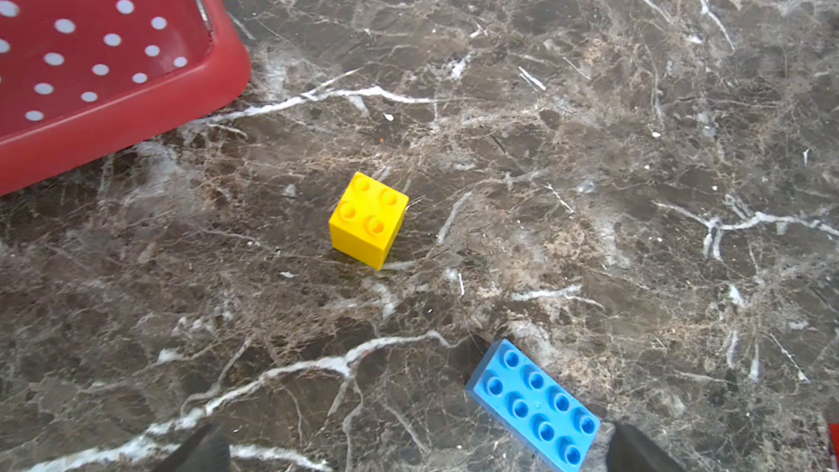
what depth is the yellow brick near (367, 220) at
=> 19.5 centimeters
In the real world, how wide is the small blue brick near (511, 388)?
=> 3.4 centimeters
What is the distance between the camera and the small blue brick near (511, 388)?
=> 19.7 centimeters
